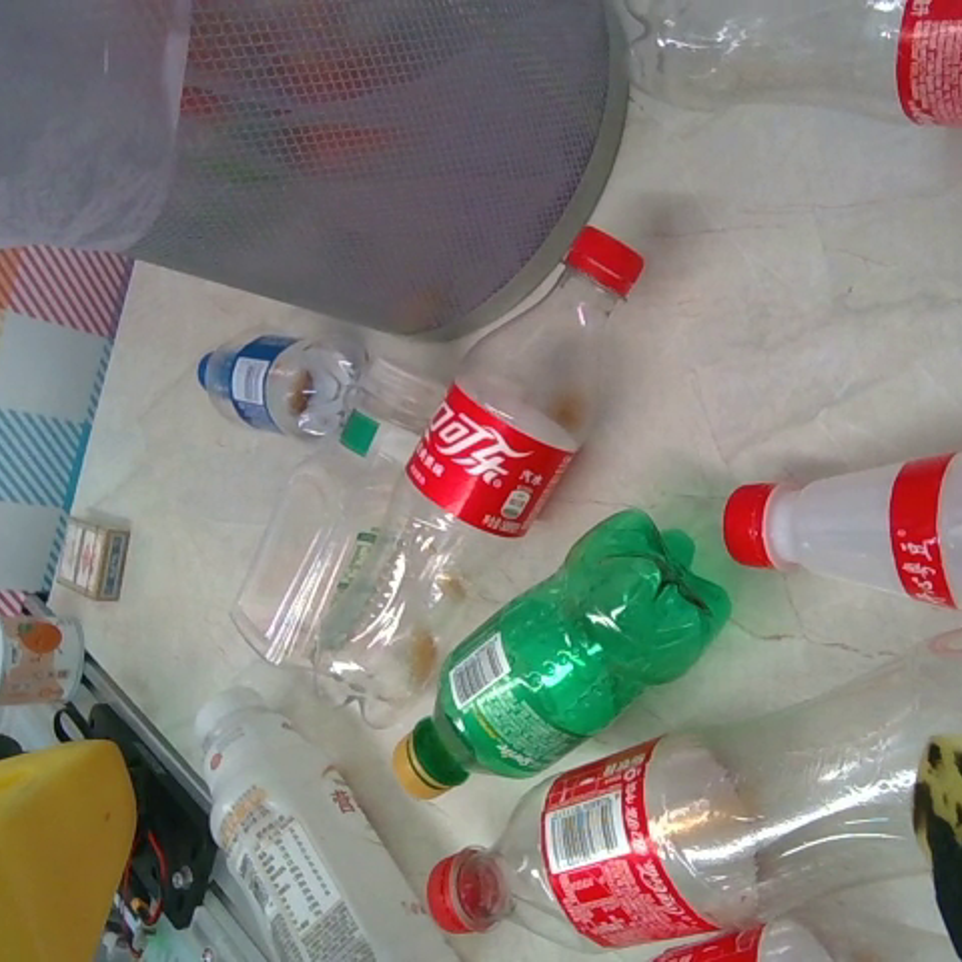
| wrist cam up-down from the gripper axis to the red-labelled bottle at (738,842) | Down: 13.2 cm |
| the red-labelled bottle at (738,842) left/right of gripper | Right |
| the green bottle at (568,652) distance from fingertips | 18.9 cm |
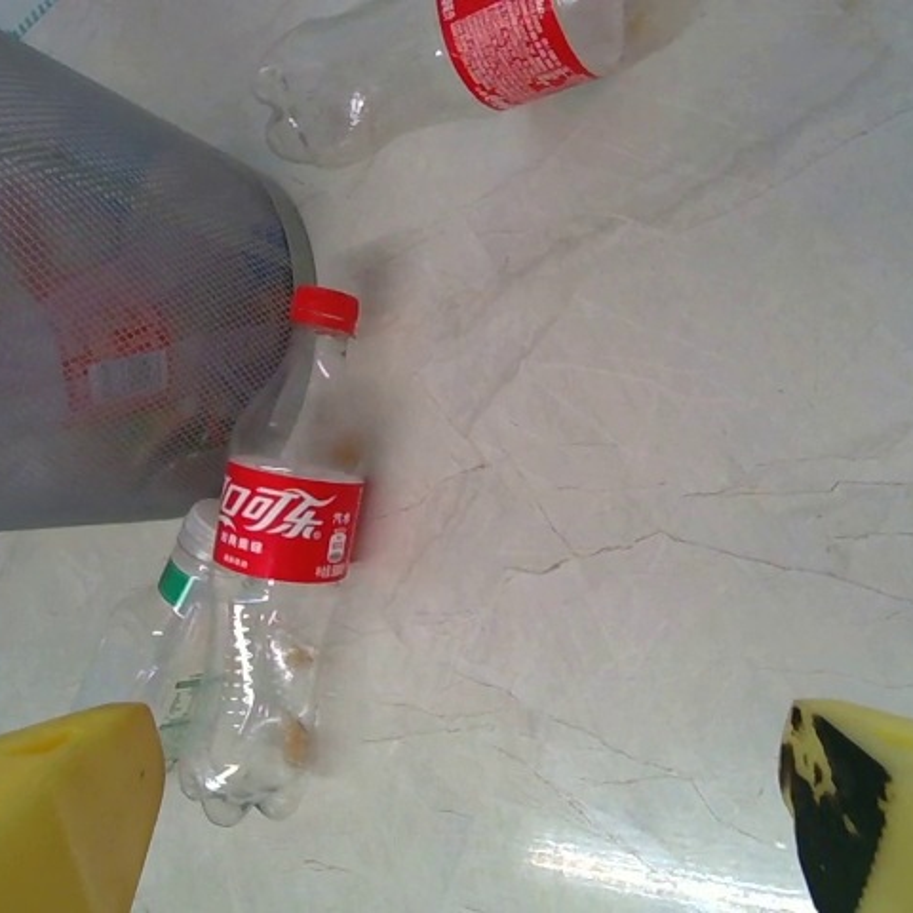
| the red-labelled bottle left/right of gripper | Left |
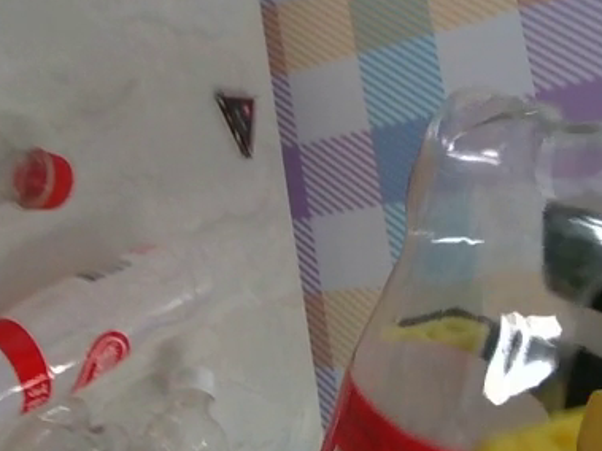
| the held bottle at (443,442) left/right of gripper | Right |
